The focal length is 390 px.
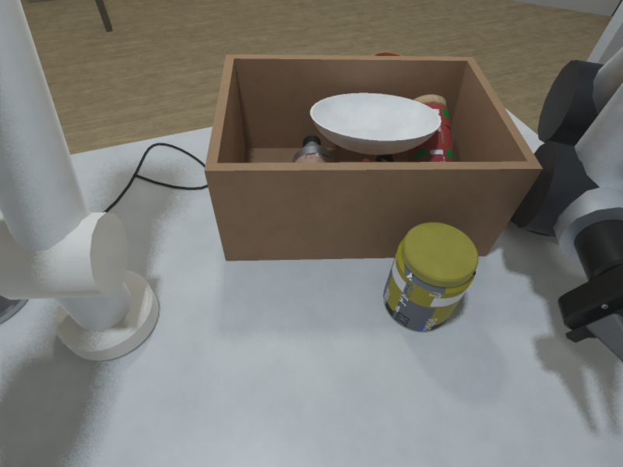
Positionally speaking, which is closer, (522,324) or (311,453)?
(311,453)

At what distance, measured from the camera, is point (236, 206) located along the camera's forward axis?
46.7 cm

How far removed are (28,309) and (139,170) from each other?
27.5 centimetres

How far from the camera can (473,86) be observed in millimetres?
577

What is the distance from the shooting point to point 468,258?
42.5cm

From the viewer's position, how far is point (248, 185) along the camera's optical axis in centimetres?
44.1

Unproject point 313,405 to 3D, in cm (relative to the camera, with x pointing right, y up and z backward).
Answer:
(0.2, -19.2, -43.4)

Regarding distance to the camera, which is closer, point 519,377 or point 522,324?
point 519,377

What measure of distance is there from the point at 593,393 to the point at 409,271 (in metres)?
0.264

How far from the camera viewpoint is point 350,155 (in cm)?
70.5

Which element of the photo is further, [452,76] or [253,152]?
[253,152]

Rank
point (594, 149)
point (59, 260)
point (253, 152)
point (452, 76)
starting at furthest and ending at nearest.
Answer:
point (253, 152) > point (452, 76) > point (594, 149) > point (59, 260)

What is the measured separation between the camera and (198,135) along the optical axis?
73.1cm

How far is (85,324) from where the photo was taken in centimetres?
43.5

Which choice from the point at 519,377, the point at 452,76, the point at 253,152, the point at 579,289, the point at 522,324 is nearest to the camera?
the point at 579,289

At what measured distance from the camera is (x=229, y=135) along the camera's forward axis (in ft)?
1.710

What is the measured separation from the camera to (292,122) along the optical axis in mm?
669

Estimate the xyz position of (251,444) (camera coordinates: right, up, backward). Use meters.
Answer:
(-0.063, -0.221, -0.408)

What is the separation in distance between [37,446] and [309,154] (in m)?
0.475

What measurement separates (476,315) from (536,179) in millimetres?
187

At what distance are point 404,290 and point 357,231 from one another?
0.106m

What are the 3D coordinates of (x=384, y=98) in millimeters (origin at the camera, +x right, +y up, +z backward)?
(114, 211, -607)

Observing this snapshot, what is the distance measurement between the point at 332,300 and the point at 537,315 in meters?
0.272
